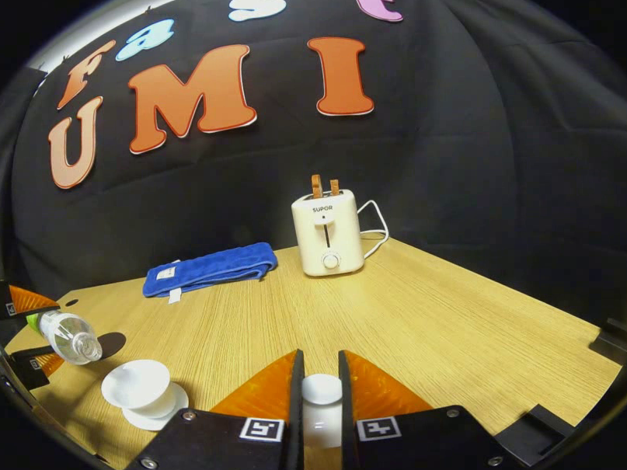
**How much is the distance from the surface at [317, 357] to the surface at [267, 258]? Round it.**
approximately 42 centimeters

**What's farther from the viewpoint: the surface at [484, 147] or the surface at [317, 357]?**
the surface at [484, 147]

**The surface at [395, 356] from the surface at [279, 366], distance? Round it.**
approximately 16 centimeters

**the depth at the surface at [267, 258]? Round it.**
approximately 64 centimeters

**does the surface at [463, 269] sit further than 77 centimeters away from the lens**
nope

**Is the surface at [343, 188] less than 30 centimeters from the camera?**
nope

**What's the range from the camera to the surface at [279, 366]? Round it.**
approximately 12 centimeters

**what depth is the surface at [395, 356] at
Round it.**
approximately 22 centimeters

